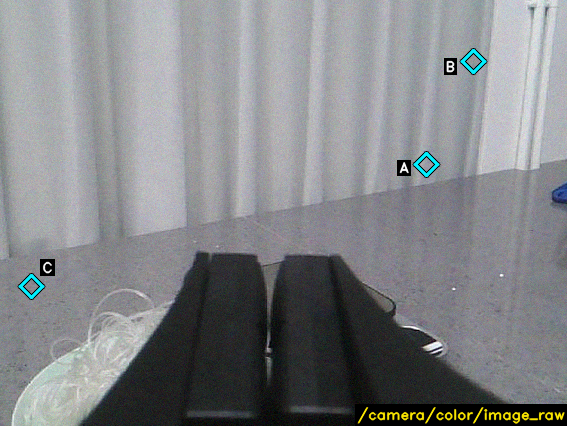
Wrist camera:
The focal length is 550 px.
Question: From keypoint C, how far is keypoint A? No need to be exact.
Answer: ~75 cm

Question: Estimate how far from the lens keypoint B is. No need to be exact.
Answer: ~110 cm

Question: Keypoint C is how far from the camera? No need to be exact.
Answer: ~62 cm

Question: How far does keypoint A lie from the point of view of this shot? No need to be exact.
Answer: ~109 cm

